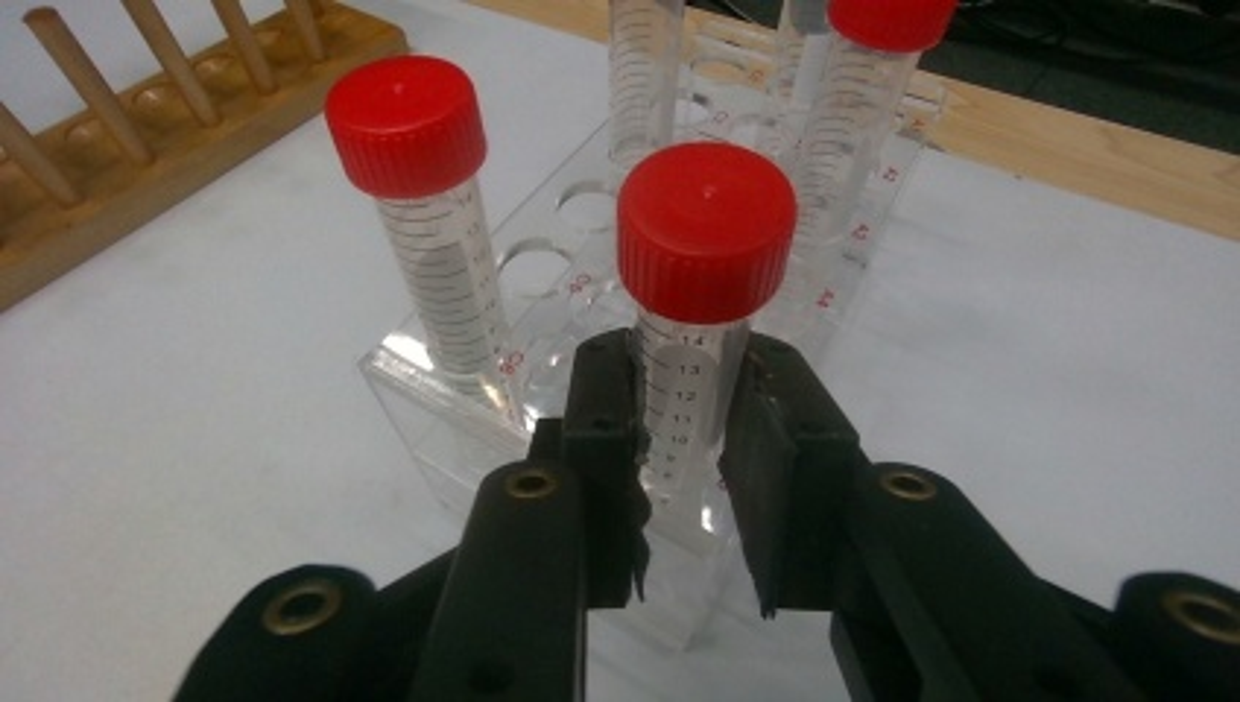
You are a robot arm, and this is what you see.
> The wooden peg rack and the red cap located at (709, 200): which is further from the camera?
The wooden peg rack.
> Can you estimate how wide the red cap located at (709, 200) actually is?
About 16 millimetres.
